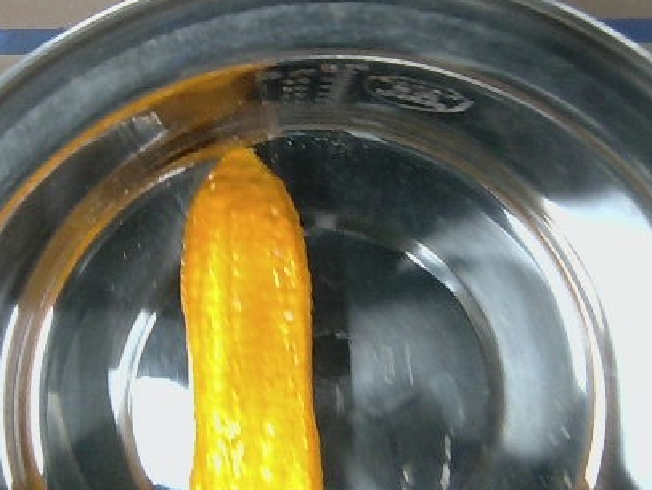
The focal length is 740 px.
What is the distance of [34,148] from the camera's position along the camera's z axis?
17.1 centimetres

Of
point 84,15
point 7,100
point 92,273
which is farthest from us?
point 84,15

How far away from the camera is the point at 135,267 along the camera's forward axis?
25.0cm

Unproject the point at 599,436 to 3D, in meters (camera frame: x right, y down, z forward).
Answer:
(0.089, 0.062, 0.248)

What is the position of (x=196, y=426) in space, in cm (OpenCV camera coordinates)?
(-3.8, 5.4, 21.8)

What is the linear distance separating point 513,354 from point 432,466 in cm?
4.9

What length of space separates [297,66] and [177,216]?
8.5cm

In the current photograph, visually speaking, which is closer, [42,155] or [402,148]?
[42,155]

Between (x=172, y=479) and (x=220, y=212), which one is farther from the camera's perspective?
(x=172, y=479)

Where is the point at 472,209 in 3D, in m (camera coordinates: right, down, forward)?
(0.049, -0.012, 0.251)

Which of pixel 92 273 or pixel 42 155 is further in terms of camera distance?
pixel 92 273

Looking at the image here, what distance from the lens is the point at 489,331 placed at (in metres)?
0.27

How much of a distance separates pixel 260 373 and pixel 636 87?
4.81 inches

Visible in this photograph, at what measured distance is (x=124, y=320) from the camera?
25.5 cm

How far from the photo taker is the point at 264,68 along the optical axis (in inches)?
7.07

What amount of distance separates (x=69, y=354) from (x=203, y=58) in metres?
0.12

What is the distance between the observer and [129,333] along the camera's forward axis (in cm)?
25.7

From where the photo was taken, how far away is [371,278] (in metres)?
0.27

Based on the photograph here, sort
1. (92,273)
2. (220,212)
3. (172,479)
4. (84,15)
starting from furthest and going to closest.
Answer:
(84,15), (172,479), (92,273), (220,212)

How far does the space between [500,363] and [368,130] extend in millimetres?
95

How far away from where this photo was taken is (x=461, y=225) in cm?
25.6

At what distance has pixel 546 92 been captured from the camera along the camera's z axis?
0.18 meters

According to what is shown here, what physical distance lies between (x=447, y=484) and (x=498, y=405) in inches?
1.32
